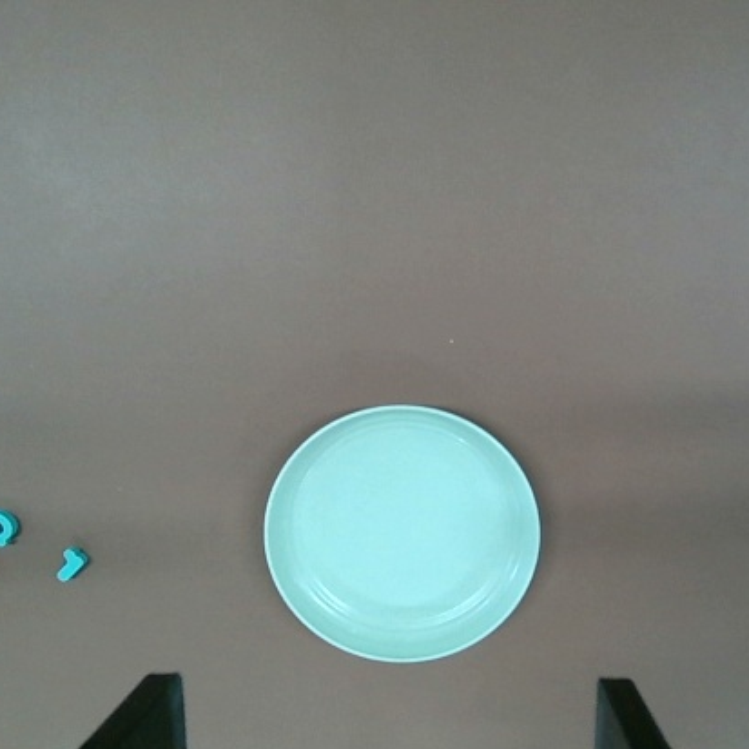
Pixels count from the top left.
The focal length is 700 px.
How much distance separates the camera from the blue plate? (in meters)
0.522
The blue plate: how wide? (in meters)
0.197
